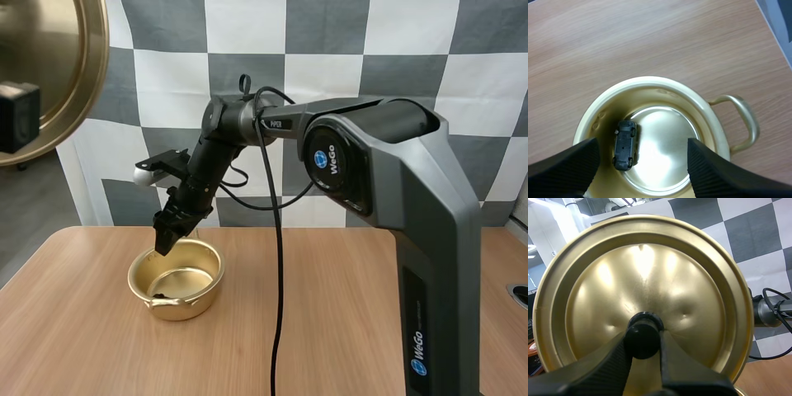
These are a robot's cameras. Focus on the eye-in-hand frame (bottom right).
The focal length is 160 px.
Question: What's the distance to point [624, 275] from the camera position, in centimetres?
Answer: From the lens, point [624, 275] is about 14.6 cm away.

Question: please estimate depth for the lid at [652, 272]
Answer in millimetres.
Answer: In camera coordinates, the lid at [652, 272] has a depth of 146 mm.

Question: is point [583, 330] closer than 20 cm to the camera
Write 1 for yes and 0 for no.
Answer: 1

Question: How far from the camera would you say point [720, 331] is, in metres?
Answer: Point [720, 331] has a depth from the camera of 0.149 m.

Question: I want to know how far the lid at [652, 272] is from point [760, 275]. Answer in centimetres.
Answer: The distance of the lid at [652, 272] from point [760, 275] is about 57.3 cm.

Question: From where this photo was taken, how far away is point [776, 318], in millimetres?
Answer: The camera is separated from point [776, 318] by 296 mm.

